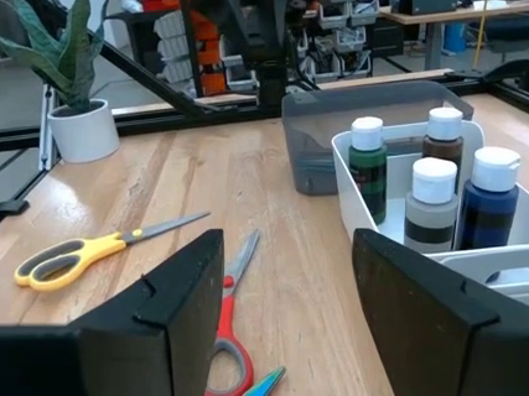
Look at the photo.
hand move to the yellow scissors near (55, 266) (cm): 19.0 to the left / 15.5 down / 22.3 forward
